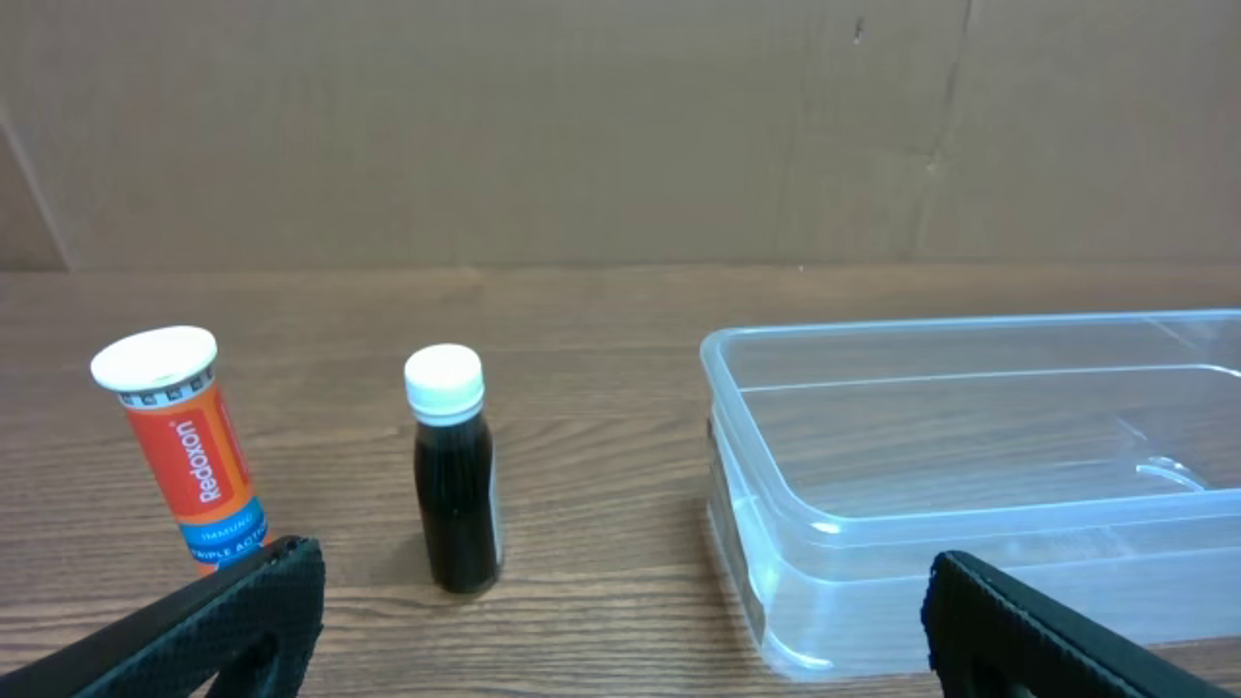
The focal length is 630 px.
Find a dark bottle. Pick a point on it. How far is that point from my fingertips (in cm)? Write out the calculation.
Where the fingertips would meet: at (616, 574), depth ≈ 9.5 cm
Dark bottle: at (454, 456), depth ≈ 25.3 cm
Ahead = object depth - fingertip depth = 25.3 - 9.5 = 15.8 cm
Right of the fingertips ≈ -6.7 cm
Down from the fingertips ≈ 0.9 cm
Straight-line distance = √(ahead² + right² + down²) = √(15.8² + (-6.7)² + 0.9²) = 17.2 cm
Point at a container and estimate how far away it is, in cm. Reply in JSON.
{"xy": [1018, 439], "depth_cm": 35.7}
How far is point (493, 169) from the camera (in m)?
0.56
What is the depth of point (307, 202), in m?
0.56
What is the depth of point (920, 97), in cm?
57.0
